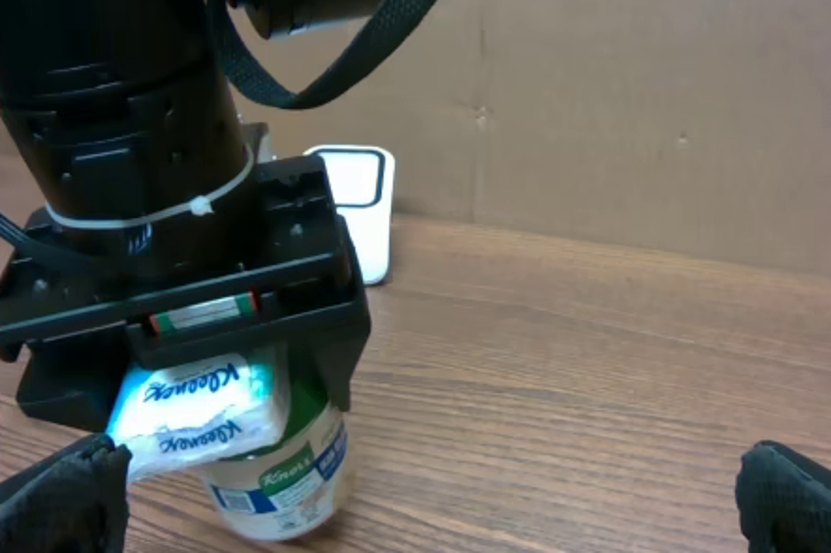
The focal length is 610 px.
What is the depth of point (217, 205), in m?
0.17
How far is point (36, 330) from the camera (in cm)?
16.6
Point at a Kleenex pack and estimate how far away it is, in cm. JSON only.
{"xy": [200, 414], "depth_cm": 17.9}
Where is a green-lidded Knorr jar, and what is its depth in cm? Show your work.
Location: (279, 489)
Opposite edges: (228, 524), (343, 421)
Size in the image = √((343 - 228)² + (524 - 421)²) = 154 px
True size ≈ 6.4 cm
Distance from the camera = focal length · true size / size in the image = 610 · 6.4 / 154 = 25.4 cm
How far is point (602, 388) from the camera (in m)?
0.41
